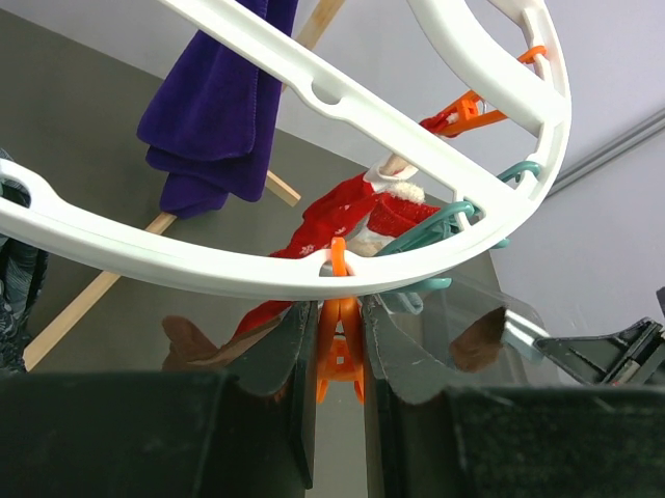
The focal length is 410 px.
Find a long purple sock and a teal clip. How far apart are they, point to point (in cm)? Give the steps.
Long purple sock: pixel (213, 115), depth ~ 37.6 cm
Teal clip: pixel (436, 222), depth ~ 15.0 cm
Gap in the image plane ~ 19.0 cm
Depth gap = 37.6 - 15.0 = 22.6 cm
Total distance = sqrt(gap in the image plane**2 + depth gap**2) = sqrt(19.0**2 + 22.6**2) = 29.5 cm
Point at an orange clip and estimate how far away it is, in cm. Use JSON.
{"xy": [342, 358], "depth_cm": 13.3}
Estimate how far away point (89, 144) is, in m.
0.55
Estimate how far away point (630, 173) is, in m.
0.86
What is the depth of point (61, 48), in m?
0.60
